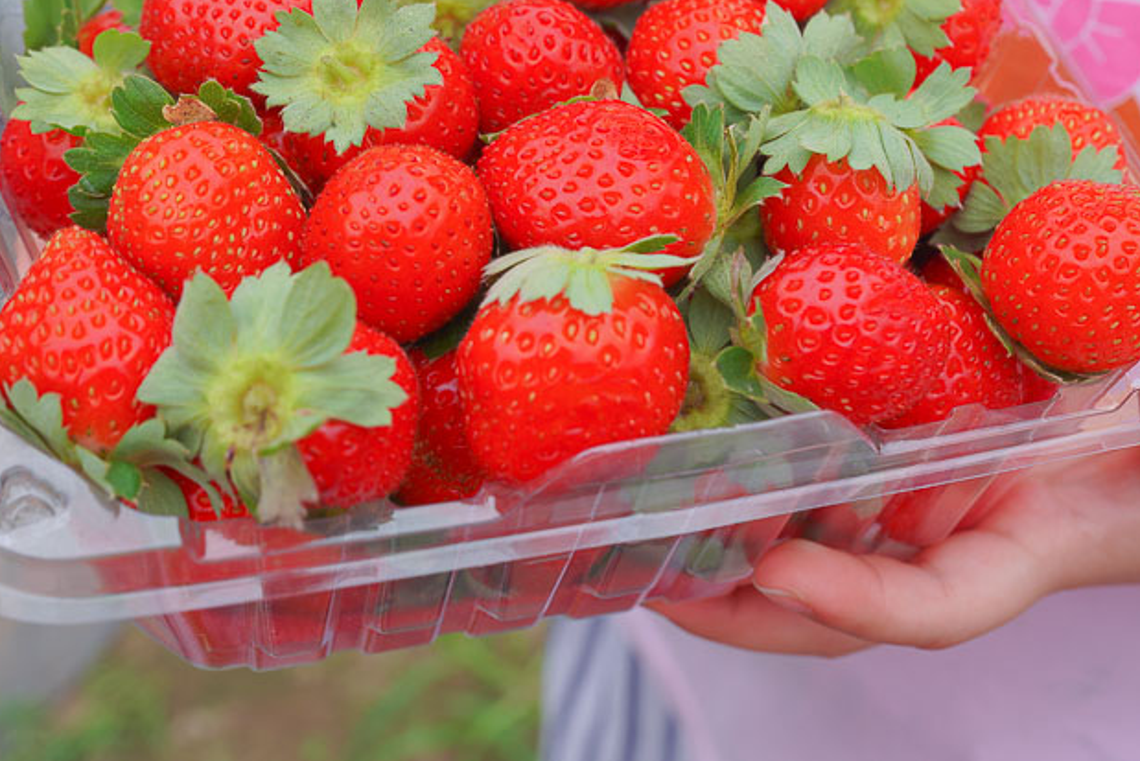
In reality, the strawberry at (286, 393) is 3 centimeters wide.
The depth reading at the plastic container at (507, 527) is 26 centimeters.
